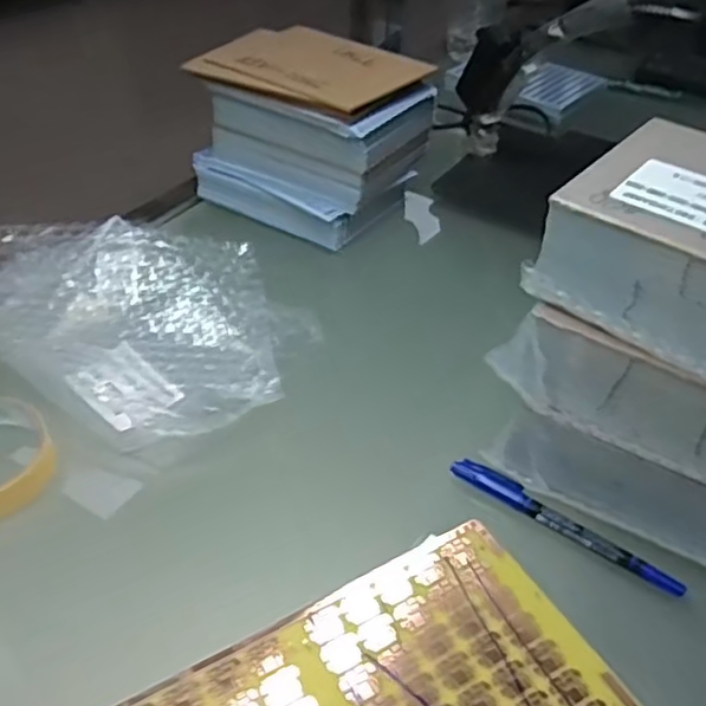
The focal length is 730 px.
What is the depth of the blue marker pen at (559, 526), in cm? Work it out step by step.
Opposite edges: (455, 462), (687, 594)
Actual span across the view ≈ 15.1 cm
Span in the image = √((687 - 455)² + (594 - 462)²) = 267 px
Distance from the camera = focal length · actual span / span in the image = 730 · 15.1 / 267 = 41.3 cm
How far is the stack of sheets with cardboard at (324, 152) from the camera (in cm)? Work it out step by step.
Opposite edges: (183, 70), (436, 70)
Actual span across the view ≈ 22.1 cm
Span in the image = 436 - 183 = 253 px
Distance from the camera = focal length · actual span / span in the image = 730 · 22.1 / 253 = 63.8 cm
